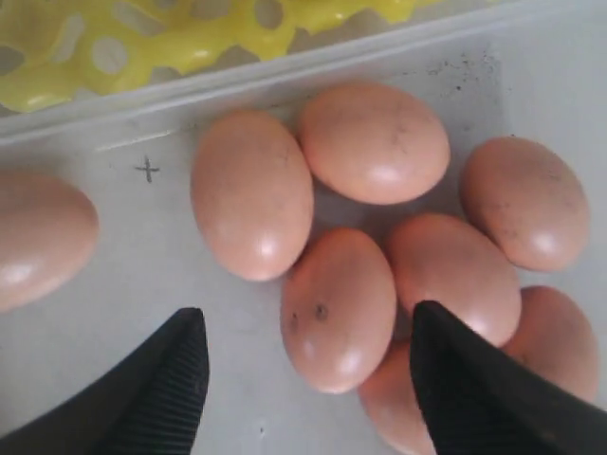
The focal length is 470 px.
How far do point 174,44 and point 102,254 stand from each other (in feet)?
0.28

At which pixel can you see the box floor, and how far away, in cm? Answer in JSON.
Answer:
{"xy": [142, 247], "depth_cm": 18.2}

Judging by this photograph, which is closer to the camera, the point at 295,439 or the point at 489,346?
the point at 489,346

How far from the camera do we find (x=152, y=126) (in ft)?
0.59

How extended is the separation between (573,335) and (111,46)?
190mm

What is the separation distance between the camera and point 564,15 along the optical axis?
22.5 centimetres

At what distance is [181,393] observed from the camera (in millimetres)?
98

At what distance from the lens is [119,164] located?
179 millimetres

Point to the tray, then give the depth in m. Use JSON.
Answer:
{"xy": [190, 39], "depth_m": 0.149}

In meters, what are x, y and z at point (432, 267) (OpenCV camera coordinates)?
(0.046, 0.021, 0.167)

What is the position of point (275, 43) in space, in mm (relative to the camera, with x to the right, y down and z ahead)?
(-8, -52, 148)

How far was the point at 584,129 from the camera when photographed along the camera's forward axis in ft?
0.75

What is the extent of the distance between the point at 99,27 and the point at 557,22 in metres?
0.20

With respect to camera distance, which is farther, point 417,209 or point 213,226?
point 417,209

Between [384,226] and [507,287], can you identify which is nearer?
[507,287]

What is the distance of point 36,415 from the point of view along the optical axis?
17.6 centimetres

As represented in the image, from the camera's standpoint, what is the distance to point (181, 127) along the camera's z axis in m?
0.18

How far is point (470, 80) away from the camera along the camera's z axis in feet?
0.69

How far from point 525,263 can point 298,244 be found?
3.67 inches
